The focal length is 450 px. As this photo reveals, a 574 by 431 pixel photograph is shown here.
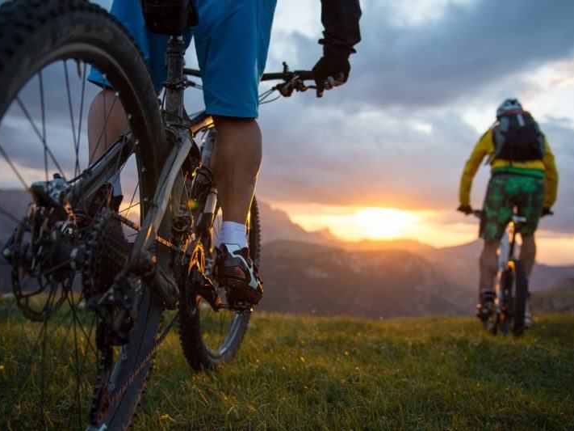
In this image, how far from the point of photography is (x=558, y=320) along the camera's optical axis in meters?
6.85

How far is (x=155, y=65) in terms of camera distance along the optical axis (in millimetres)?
2398

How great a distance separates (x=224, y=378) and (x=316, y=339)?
1650 millimetres

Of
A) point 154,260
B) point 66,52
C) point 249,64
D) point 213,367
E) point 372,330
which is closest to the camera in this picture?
point 66,52

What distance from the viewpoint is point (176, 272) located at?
2157 millimetres

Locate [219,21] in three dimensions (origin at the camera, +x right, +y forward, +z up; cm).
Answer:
(-31, 210, 91)

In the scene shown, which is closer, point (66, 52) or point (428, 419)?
point (66, 52)

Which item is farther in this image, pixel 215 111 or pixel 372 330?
pixel 372 330

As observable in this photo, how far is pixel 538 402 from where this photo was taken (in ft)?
8.18

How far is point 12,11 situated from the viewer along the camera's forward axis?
113cm

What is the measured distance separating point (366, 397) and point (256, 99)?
1719mm

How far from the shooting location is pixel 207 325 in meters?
5.26

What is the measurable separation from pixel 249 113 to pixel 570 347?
371 centimetres

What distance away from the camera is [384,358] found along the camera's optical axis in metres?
3.58

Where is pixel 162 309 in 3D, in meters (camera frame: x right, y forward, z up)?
(-0.61, 2.18, -0.46)

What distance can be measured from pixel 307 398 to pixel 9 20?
219cm

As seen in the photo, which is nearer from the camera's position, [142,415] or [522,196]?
[142,415]

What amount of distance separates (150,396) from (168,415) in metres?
0.35

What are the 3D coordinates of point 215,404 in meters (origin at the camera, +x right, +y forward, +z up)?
(-0.37, 2.31, -0.98)

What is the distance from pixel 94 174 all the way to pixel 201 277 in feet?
2.62

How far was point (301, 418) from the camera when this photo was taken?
2209mm

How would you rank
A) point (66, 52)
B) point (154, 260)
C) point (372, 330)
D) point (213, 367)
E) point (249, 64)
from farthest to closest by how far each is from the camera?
point (372, 330)
point (213, 367)
point (249, 64)
point (154, 260)
point (66, 52)

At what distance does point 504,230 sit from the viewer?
5726 mm
